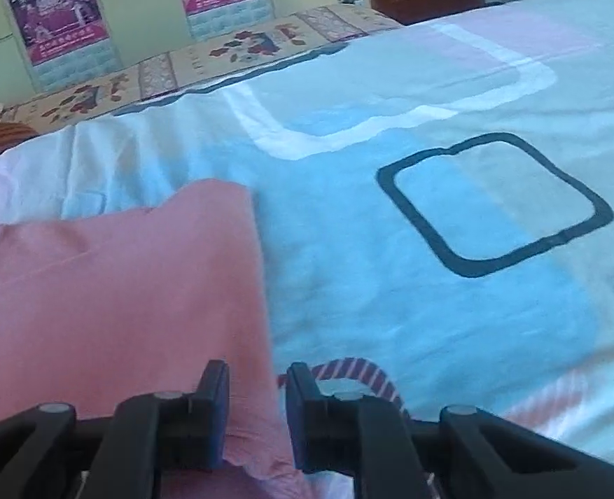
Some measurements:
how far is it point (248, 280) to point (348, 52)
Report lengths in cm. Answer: 31.7cm
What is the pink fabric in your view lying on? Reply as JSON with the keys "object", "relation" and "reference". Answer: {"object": "pink fabric", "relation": "on", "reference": "blue patterned sheet"}
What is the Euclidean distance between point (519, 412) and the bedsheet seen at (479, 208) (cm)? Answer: 12.3cm
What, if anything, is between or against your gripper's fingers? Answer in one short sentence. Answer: The gripper's fingers are at the edge of a pink cloth, but they are open and don't clearly grip it.
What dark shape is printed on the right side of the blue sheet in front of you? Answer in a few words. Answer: A rounded square outline
